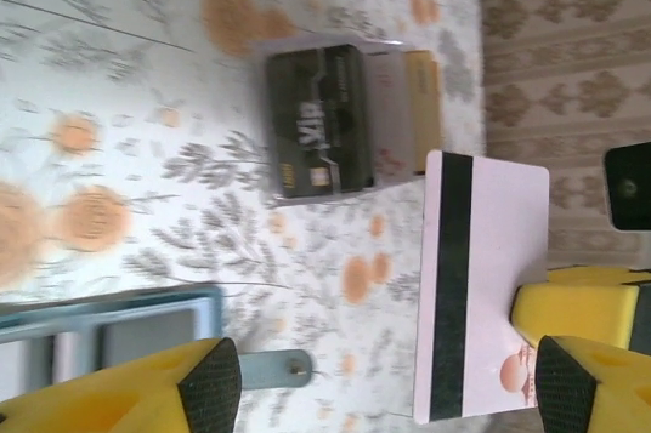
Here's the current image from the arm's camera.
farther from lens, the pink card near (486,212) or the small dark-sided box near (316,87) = The small dark-sided box
